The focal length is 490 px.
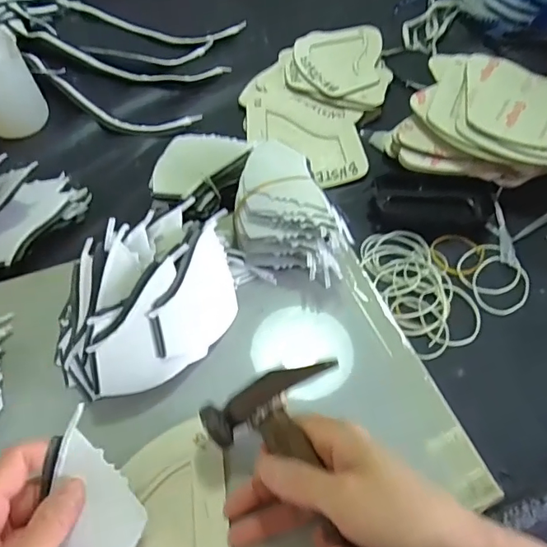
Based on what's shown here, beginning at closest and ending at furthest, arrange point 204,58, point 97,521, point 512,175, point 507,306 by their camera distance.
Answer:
point 97,521 < point 507,306 < point 512,175 < point 204,58

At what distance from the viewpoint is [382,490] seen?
25.1 centimetres

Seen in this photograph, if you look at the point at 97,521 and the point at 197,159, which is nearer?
the point at 97,521

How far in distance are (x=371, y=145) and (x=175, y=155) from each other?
0.692 feet

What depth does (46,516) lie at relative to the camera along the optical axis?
0.264 m

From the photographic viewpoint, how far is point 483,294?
428 mm

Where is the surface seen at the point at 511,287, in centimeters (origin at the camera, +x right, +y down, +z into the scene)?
(21.0, 1.2, 43.6)

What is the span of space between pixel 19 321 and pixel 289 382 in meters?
0.222

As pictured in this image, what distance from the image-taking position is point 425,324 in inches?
16.16

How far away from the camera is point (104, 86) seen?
0.565 meters

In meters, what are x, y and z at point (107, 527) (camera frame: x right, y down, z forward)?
(-0.094, 0.144, 0.281)

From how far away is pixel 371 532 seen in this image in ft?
0.814

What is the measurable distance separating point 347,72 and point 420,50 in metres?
0.126

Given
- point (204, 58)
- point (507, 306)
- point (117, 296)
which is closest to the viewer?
point (117, 296)

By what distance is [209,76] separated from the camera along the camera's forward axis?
1.917ft

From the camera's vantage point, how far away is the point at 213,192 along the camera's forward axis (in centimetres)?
45.0

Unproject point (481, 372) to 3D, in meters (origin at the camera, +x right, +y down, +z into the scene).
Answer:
(0.163, 0.078, 0.387)

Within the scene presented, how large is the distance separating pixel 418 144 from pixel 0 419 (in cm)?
42.7

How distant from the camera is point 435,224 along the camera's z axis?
46.5 cm

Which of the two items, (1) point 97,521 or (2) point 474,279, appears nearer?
(1) point 97,521

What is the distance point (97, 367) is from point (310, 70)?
1.322 feet

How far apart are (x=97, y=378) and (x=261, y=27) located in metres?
0.524

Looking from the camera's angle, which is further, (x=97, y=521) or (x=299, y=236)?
(x=299, y=236)
